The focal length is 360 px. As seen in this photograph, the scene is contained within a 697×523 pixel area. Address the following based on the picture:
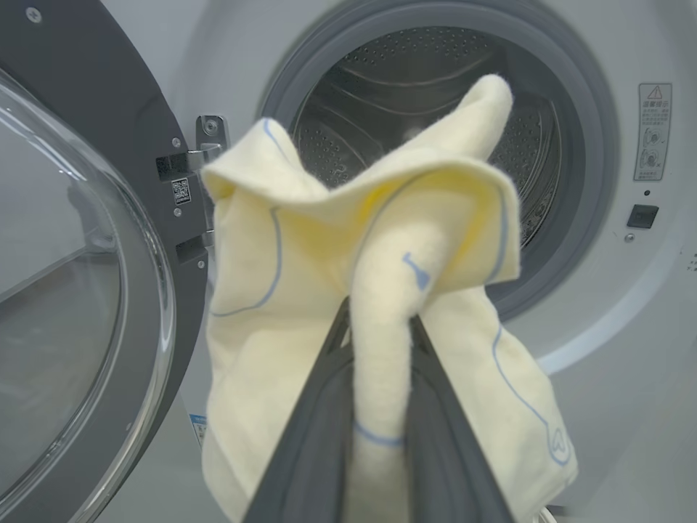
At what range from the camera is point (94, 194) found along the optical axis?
0.776ft

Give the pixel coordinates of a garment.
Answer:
(377, 217)

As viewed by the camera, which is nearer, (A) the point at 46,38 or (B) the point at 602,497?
(A) the point at 46,38

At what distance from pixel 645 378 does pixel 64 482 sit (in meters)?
0.544

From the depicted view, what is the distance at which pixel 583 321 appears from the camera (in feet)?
1.185

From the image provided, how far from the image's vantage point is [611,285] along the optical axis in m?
0.339

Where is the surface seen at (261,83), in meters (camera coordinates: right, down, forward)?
(-0.073, -0.150, 0.301)

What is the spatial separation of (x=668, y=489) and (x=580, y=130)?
63.1 cm

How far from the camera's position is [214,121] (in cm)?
31.8

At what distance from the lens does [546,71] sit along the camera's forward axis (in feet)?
0.891

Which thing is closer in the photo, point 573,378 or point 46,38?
point 46,38

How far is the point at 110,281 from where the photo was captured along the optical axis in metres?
0.270

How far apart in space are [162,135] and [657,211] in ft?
1.399

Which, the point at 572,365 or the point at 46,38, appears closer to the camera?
the point at 46,38

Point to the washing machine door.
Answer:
(21, 255)

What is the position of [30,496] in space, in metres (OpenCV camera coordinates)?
(-0.217, 0.160, 0.248)

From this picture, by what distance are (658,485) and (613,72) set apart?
65.8cm

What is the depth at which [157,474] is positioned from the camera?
55.8cm

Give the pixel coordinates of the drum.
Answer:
(362, 80)

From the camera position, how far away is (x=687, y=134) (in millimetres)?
265
